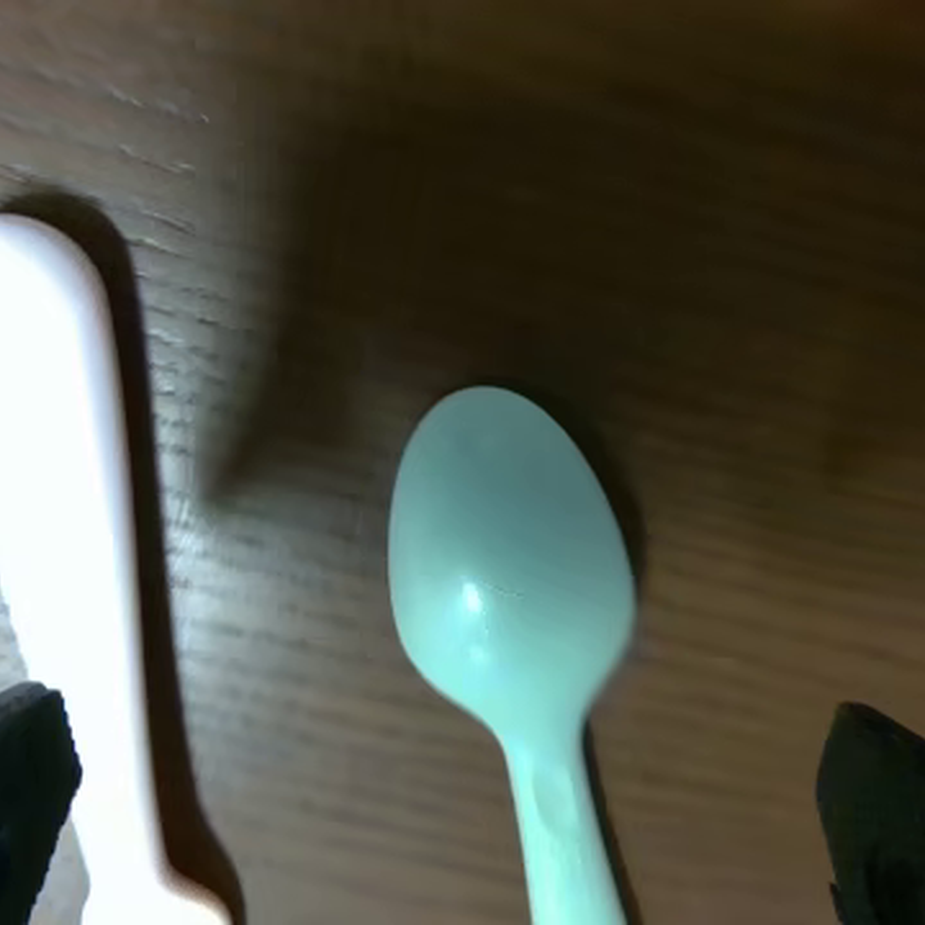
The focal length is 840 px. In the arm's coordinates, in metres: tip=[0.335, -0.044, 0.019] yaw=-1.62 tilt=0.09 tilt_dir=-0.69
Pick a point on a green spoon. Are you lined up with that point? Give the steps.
Green spoon: at (512, 589)
Going straight down, the gripper lands at: (424, 649)
Offset right in the image: about 0.012 m
Offset up in the image: about 0.010 m
Image right, in the arm's axes = (cos(yaw), sin(yaw)) = (cos(-1.62), sin(-1.62)) = (-0.049, -0.999)
Image up, in the arm's axes = (-sin(yaw), cos(yaw)) = (0.999, -0.049)
Move = offset right * image right + offset up * image up = 0.012 * (-0.049, -0.999) + 0.010 * (0.999, -0.049) = (0.009, -0.012) m
New position = tip + move = (0.335, -0.044) + (0.009, -0.012) = (0.344, -0.056) m
Distance to move = sqrt(0.009^2 + (-0.012)^2) = 0.015 m
Lined up (within 0.02 m)? 0.015 < 0.02, so yes
